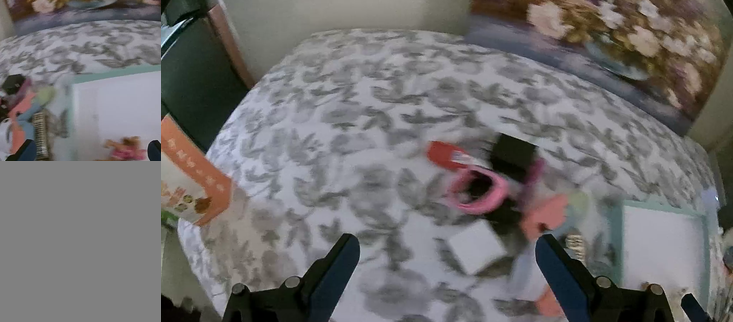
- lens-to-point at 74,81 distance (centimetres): 22.7
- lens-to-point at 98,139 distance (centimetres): 18.0
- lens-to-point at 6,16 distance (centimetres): 48.5
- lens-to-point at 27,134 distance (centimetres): 18.2
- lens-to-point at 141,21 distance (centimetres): 36.5
